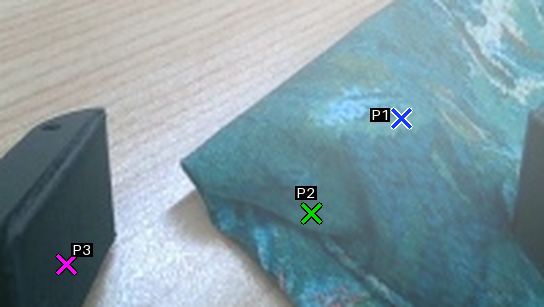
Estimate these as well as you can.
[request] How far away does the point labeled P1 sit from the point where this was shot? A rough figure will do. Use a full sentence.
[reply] In this image, the depth of the point labeled P1 is roughly 11 cm.
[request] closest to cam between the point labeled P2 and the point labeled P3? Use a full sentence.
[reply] Of the point labeled P3 and the point labeled P2, the one nearer the lens is the point labeled P3.
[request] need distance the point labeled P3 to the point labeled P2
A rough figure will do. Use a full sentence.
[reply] The point labeled P3 and the point labeled P2 sit about 5 cm from each other.
